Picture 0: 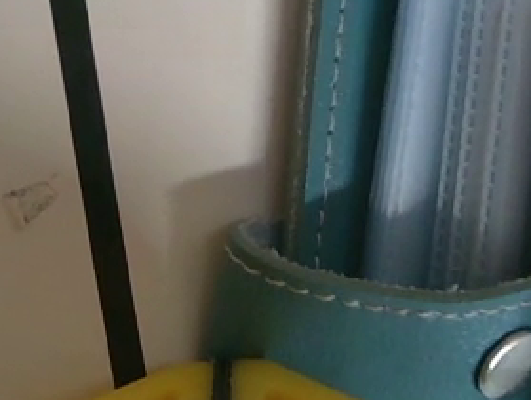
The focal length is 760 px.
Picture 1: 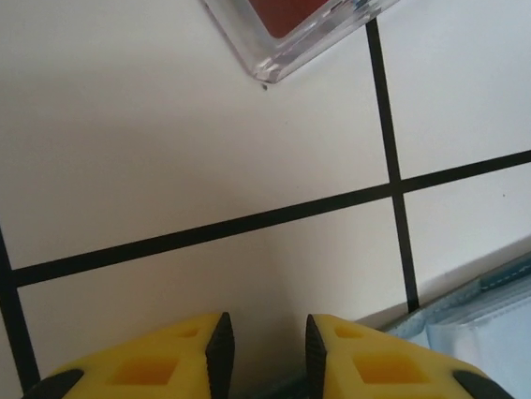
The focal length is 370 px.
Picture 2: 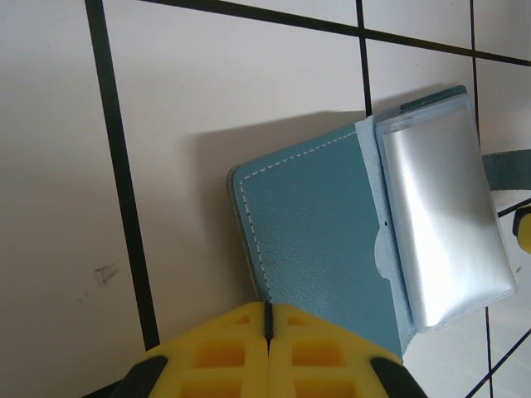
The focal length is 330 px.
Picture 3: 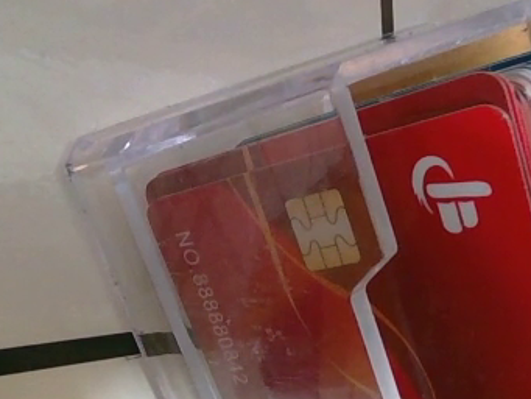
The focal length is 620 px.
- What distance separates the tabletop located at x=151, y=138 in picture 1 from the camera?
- 8.6cm
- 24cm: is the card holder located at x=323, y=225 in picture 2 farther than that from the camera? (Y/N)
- N
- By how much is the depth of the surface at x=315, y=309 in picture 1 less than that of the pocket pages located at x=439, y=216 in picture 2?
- 3.7cm
